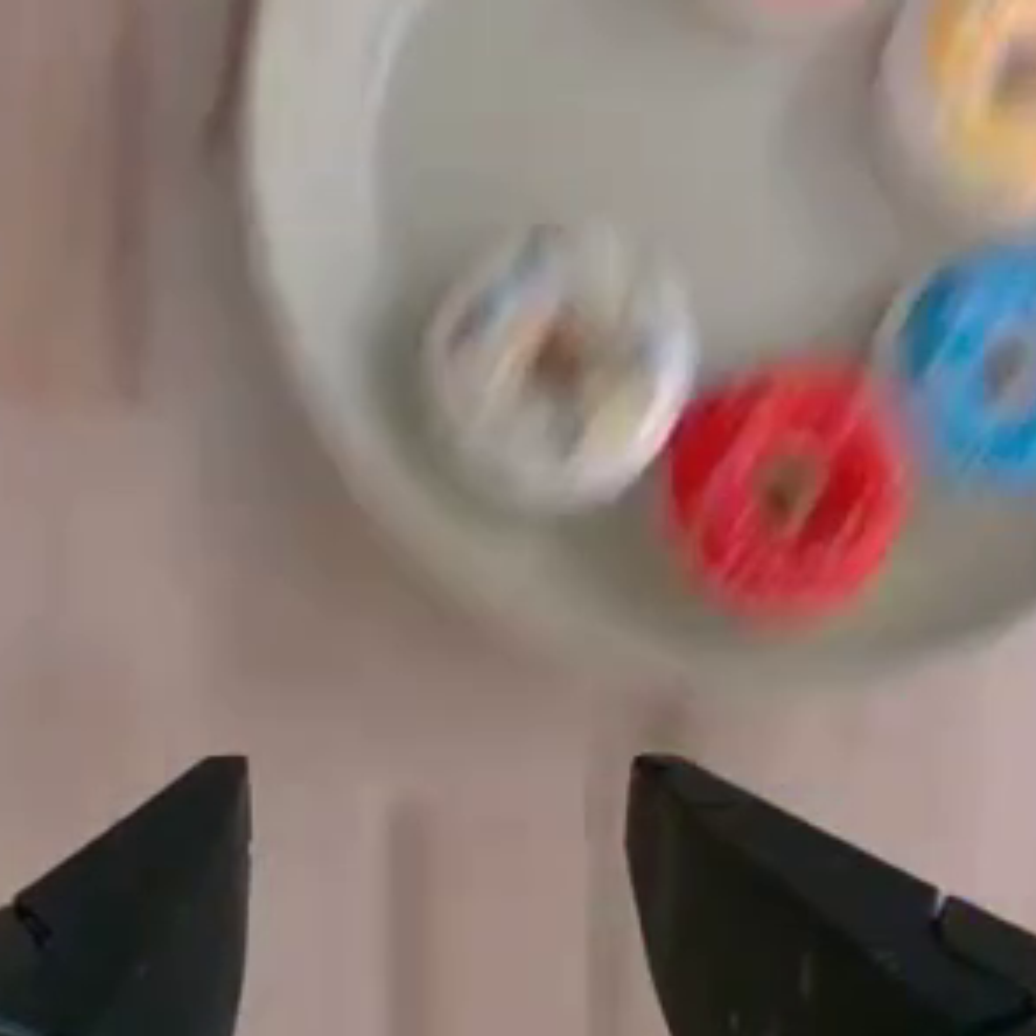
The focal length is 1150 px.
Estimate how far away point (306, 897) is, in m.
0.232
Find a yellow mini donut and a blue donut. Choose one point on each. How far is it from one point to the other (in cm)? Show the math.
Yellow mini donut: pixel (1034, 57), depth ≈ 22.6 cm
Blue donut: pixel (1016, 327), depth ≈ 22.9 cm
Difference across the image ≈ 5.4 cm
Depth difference = 22.9 − 22.6 = 0.3 cm
Total distance = √(difference across the image² + depth difference²) = √(5.4² + 0.3²) = 5.4 cm
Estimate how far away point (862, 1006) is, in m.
0.072
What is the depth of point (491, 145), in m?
0.228
